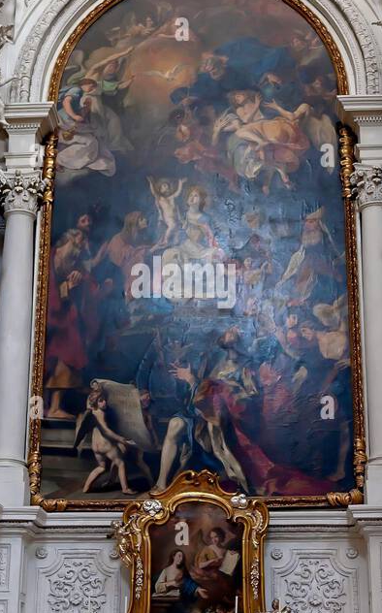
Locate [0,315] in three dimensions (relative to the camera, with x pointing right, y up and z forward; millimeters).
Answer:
(-1816, -89, 10957)

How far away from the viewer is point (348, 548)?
10151 mm

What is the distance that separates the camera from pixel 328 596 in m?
10.0

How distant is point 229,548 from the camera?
32.5 feet

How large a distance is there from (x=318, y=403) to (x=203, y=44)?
13.2 ft

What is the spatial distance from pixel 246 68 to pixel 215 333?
2.91 meters

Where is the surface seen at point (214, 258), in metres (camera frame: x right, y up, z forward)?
(0.23, 0.46, 11.11)

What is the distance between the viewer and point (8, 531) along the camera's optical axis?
10.1 m

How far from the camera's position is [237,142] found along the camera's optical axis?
1154 cm

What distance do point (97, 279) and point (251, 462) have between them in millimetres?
2342

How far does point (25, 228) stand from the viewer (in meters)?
11.3

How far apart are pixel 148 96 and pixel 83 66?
2.60ft

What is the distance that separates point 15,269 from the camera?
1108 cm

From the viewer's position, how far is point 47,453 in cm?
1055

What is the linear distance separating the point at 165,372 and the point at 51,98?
320cm

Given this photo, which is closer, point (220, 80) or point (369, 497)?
point (369, 497)

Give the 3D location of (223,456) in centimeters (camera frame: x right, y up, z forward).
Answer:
(29, -135, 1036)

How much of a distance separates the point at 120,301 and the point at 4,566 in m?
2.72

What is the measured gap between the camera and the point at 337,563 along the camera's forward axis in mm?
10117
